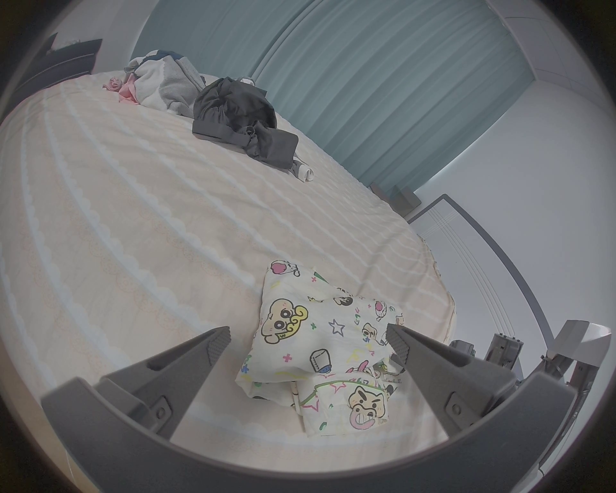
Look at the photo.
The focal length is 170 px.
Operator: i need the depth for point column 412, row 222
Reply in plain English.
Robot: It's about 125.6 centimeters away.
Operator: Which is nearer to the camera, would you say: point column 164, row 326 or point column 360, row 126? Reply in plain English.
Robot: Point column 164, row 326 sits closer.
Operator: How far is point column 428, row 289 from where the picture was taken? Reply in plain English.
Robot: Depth: 47.6 centimeters.
Operator: Identify whichever of point column 216, row 372 and point column 419, row 122 lies farther from the camera. Reply in plain English.
Robot: That's point column 419, row 122.
Operator: Quick one: depth of point column 360, row 111? Reply in plain English.
Robot: About 105.6 centimeters from the camera.
